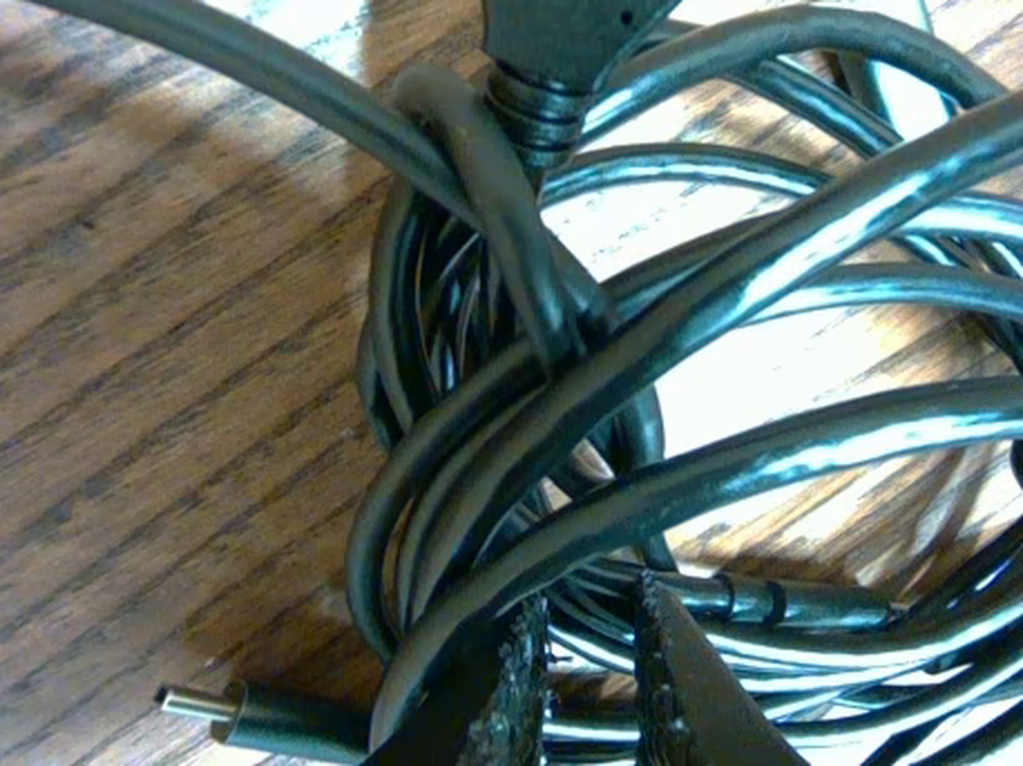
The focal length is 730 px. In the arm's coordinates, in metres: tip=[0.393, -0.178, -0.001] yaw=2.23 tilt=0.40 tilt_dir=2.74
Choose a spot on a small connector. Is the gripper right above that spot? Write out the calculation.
Small connector: pixel (278, 722)
Spot straight below the gripper: (589, 622)
Gap right in the picture ≈ -0.039 m
Gap up in the picture ≈ -0.008 m
Picture right, in the arm's axes = (cos(yaw), sin(yaw)) = (cos(2.23), sin(2.23)) = (-0.612, 0.790)
Picture up, in the arm's axes = (-sin(yaw), cos(yaw)) = (-0.790, -0.612)
Move = gap right · picture right + gap up · picture up = -0.039 · (-0.612, 0.790) + (-0.008) · (-0.790, -0.612) = (0.030, -0.026) m
Goal = tip + move = (0.393, -0.178) + (0.030, -0.026) = (0.423, -0.204) m
Length of the move = √(0.030² + (-0.026)²) = 0.040 m
Lined up (within 0.02 m)? 0.040 ≥ 0.02, so no
